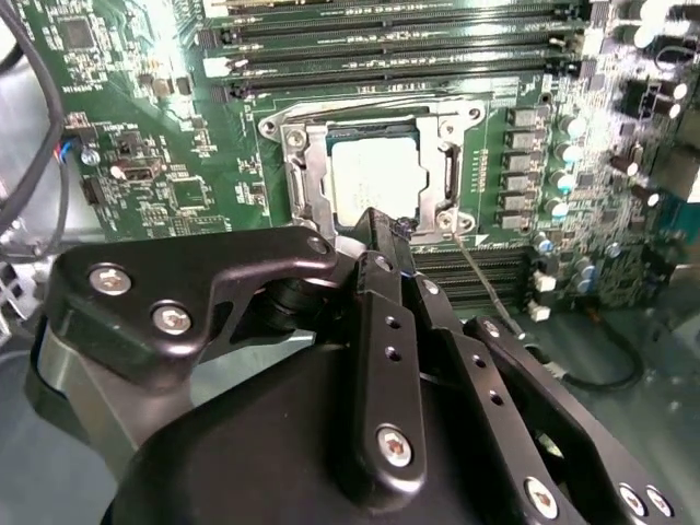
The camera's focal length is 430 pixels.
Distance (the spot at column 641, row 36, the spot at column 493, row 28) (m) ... 0.059
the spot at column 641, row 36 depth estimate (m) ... 0.174
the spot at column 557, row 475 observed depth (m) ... 0.090
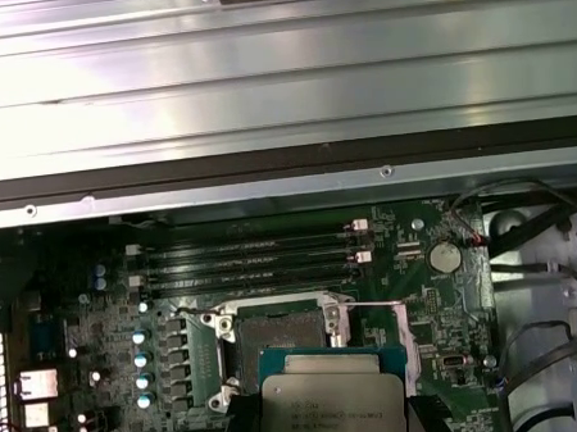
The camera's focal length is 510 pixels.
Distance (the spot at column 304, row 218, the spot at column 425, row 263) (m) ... 0.085
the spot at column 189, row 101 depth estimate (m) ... 0.374
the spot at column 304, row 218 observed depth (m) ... 0.340
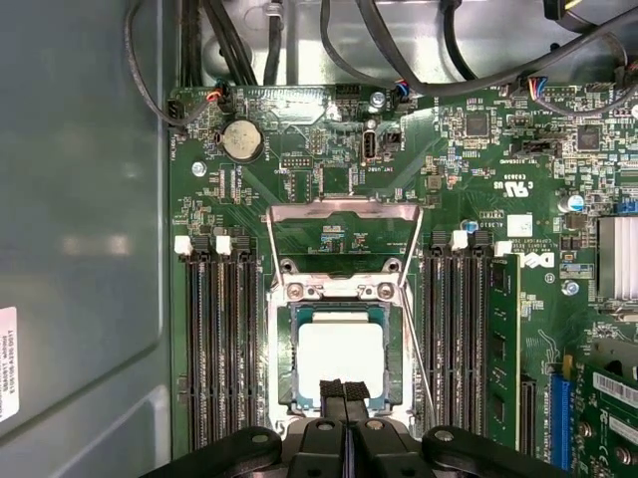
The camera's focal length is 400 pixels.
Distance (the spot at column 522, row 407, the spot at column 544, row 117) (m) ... 0.150
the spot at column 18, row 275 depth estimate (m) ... 0.110
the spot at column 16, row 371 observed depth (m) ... 0.109
